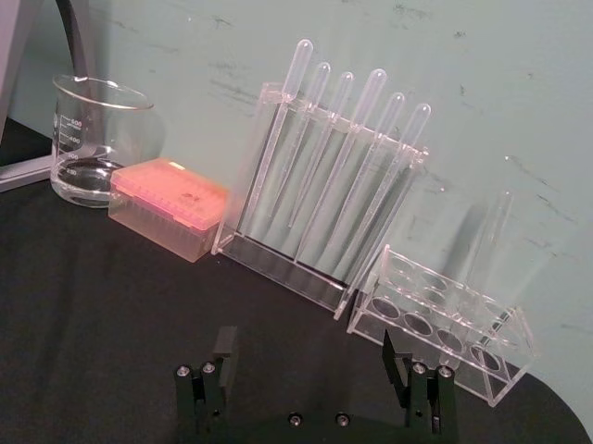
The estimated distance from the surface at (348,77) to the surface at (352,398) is 291 mm.
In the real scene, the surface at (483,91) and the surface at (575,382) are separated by 335 mm, point to point.
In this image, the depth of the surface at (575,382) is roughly 398 mm.
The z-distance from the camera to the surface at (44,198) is 376 mm.
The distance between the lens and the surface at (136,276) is 329 mm.
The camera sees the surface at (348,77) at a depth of 354 mm.
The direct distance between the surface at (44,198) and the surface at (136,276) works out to 146 mm.
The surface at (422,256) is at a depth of 401 mm.
